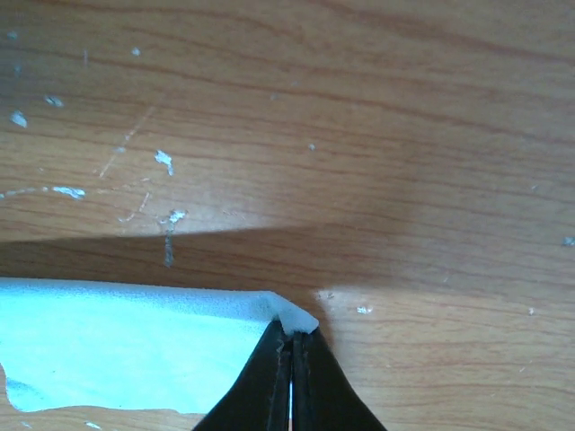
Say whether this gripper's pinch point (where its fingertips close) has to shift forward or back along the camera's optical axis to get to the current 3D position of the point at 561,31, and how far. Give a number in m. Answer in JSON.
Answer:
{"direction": "back", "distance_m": 0.018}

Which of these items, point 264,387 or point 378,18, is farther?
point 378,18

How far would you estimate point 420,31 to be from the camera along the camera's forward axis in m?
0.081

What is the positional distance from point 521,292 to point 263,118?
3.50 inches

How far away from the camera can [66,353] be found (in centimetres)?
12.4

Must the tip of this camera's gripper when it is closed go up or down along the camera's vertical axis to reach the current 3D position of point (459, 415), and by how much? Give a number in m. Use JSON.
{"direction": "down", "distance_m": 0.037}

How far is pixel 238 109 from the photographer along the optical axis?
0.093 meters

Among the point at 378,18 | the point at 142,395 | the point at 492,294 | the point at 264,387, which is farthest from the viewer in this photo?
the point at 142,395

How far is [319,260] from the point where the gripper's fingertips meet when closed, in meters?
0.023

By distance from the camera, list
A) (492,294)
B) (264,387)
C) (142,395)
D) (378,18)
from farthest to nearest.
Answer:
(142,395) > (492,294) > (378,18) > (264,387)

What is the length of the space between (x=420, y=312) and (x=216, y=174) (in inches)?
2.93

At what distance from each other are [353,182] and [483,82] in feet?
0.129

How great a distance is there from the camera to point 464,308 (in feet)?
0.346

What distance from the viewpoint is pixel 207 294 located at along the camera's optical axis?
0.109 m

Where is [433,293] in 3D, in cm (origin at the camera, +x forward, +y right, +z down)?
(10.5, 4.4, 2.4)

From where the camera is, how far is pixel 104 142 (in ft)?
0.333

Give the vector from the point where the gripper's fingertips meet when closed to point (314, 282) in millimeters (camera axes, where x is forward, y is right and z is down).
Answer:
(13, 7, -11)

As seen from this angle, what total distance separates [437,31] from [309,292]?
0.257 feet

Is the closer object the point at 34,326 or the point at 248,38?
the point at 248,38

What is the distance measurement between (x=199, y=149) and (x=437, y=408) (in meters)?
0.117

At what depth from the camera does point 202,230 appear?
0.353ft

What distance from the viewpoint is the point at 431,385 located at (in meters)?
0.118

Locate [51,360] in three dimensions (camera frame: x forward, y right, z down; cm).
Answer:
(12.7, -8.6, 5.4)

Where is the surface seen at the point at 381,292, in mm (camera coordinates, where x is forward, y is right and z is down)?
(107, 29, 24)

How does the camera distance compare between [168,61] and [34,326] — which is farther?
[34,326]

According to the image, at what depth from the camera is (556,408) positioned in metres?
0.114
